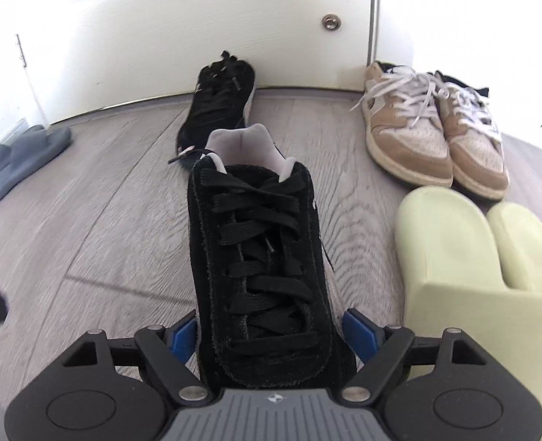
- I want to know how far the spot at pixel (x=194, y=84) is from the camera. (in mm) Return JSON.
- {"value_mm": 467}
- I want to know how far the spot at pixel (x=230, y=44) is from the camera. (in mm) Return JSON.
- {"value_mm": 403}
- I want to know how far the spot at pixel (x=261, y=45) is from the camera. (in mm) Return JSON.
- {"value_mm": 399}
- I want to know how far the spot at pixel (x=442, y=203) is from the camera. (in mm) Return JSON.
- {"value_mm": 213}
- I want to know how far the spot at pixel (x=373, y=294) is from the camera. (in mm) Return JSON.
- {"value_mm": 193}
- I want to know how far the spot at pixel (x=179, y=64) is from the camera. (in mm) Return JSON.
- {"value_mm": 437}
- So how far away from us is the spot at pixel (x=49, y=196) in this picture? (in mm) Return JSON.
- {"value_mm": 325}
